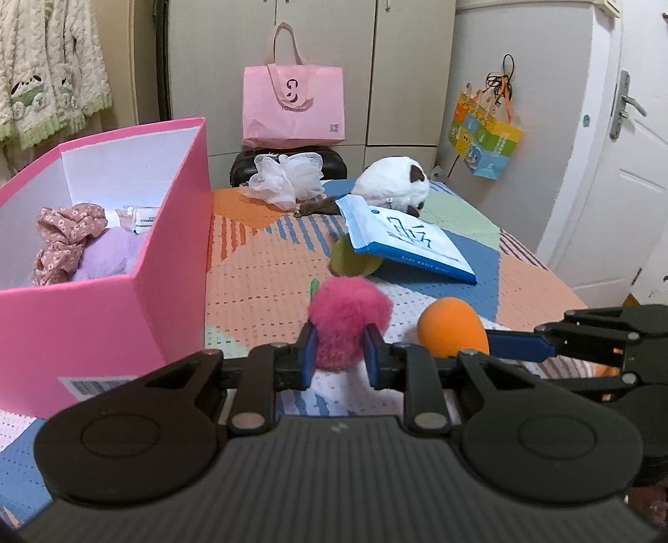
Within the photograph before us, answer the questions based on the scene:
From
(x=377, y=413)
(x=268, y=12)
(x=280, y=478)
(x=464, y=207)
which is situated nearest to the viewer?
(x=280, y=478)

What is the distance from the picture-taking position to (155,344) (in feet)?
0.338

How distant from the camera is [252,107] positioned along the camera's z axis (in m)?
0.833

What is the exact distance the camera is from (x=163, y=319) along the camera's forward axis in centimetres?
11.1

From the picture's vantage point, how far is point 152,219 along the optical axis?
0.805 ft

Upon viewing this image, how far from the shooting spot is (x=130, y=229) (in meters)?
0.234

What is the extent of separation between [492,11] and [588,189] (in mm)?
710

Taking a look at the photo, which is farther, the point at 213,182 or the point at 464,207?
the point at 213,182

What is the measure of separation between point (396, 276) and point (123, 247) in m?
0.241

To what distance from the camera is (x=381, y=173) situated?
0.320 m

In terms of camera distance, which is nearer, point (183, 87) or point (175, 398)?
point (175, 398)

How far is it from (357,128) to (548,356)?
1.090m

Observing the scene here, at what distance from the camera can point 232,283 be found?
0.252 m

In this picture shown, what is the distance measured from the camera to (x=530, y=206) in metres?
0.807

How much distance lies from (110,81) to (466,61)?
1.344 meters

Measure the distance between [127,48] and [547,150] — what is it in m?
1.402

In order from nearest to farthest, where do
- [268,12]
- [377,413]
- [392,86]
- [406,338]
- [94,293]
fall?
[94,293], [377,413], [406,338], [268,12], [392,86]

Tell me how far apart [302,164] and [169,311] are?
26.7cm

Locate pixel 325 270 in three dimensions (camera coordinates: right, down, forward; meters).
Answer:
(-0.010, 0.011, 0.276)

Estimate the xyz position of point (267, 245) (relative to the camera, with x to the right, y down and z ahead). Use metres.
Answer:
(-0.068, -0.012, 0.300)

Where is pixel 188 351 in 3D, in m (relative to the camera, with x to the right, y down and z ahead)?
(-0.080, 0.051, 0.149)

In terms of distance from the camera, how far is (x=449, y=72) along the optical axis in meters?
1.073

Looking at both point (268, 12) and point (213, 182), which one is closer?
point (268, 12)
